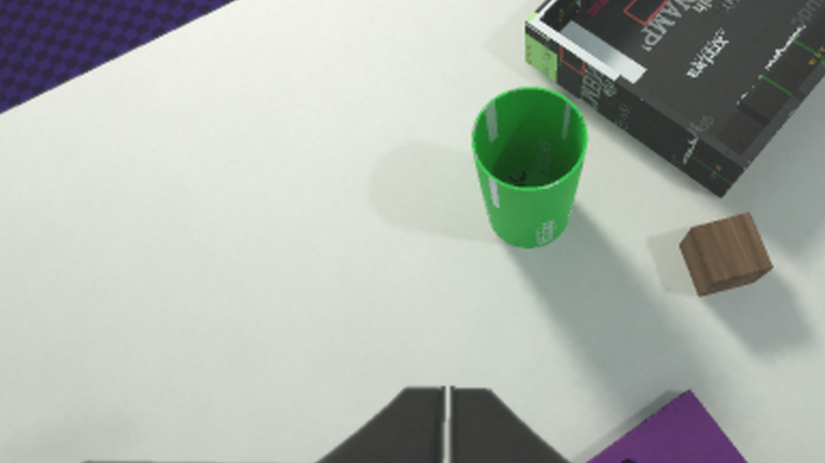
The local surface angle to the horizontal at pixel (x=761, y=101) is 0 deg.
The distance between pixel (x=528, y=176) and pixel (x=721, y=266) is 4.7 inches.
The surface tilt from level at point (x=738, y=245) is 0 deg.
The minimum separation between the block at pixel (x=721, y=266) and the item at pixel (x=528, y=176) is 2.4 inches.
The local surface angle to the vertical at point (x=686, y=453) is 90 deg.
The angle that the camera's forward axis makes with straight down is 22 deg.
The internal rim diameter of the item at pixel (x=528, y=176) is 2.0 inches.
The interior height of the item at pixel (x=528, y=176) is 3.5 inches.
